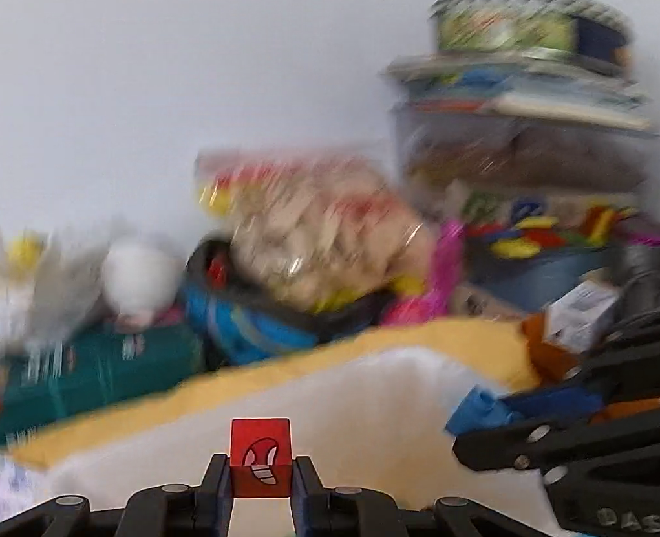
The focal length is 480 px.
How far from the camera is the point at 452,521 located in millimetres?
83

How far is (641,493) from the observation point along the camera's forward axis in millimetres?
89

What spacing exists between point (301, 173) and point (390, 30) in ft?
0.893

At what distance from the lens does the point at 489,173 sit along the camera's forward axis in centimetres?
50.7

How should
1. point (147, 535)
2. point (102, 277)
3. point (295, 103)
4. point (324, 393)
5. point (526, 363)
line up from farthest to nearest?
point (295, 103) → point (102, 277) → point (526, 363) → point (324, 393) → point (147, 535)

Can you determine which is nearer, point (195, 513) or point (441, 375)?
point (195, 513)

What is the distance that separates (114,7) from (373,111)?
1.205 ft

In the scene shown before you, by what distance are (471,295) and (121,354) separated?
461mm

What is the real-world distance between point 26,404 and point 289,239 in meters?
0.306

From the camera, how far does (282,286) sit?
1.532 ft

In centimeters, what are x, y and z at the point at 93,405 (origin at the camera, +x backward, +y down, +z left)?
(-38.9, 12.1, 21.6)

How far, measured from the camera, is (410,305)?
20.52 inches

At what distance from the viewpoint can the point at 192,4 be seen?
50.5 centimetres

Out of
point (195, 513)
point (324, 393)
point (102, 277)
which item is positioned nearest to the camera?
point (195, 513)

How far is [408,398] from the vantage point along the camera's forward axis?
322 millimetres

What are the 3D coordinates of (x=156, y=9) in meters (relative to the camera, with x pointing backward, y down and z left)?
(-0.488, -0.319, 0.188)

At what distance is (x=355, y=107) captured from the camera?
2.101 ft

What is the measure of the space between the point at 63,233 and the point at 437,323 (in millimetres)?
374

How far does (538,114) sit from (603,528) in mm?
406

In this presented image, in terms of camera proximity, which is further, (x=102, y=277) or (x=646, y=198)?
(x=646, y=198)

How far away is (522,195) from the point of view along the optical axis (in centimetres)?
54.1

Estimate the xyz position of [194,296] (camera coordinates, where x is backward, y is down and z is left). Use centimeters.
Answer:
(-48.7, 2.8, 14.1)

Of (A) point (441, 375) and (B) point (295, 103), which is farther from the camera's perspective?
(B) point (295, 103)
